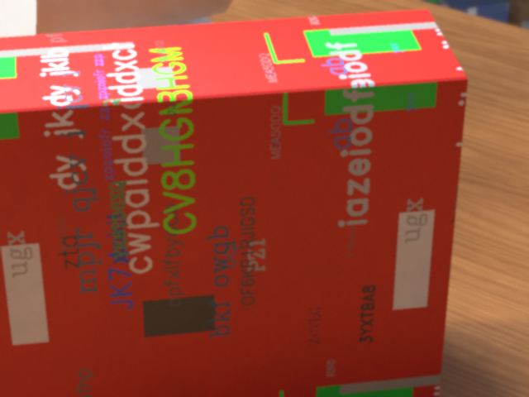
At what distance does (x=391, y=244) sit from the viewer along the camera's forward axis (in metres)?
0.542

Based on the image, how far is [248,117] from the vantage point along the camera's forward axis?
1.647 feet

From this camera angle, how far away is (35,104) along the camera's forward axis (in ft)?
1.607

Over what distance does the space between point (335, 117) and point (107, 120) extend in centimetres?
8.1

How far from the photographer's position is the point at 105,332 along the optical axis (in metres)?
0.544

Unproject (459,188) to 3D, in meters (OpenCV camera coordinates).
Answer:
(0.100, -0.005, 0.731)

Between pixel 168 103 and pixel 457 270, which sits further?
pixel 457 270

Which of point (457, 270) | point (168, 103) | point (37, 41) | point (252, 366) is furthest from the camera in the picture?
point (457, 270)

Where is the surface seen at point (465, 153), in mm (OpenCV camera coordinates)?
(107, -24, 759)

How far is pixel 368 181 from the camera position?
525 millimetres

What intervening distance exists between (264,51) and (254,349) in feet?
0.391

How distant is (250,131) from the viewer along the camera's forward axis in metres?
0.505

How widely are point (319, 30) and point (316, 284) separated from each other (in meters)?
0.097

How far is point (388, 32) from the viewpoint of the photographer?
537 millimetres

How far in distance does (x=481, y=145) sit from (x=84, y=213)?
313 millimetres

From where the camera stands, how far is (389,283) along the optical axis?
55.2cm

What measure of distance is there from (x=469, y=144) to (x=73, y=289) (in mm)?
304

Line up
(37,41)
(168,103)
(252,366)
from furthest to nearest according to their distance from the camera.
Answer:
(252,366) > (37,41) > (168,103)

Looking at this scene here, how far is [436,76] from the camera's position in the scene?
508mm

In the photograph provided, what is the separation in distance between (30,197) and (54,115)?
0.034m

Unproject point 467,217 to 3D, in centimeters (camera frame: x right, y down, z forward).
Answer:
(10.1, 1.0, 70.8)

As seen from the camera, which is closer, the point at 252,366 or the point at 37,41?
the point at 37,41

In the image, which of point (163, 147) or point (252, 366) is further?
point (252, 366)
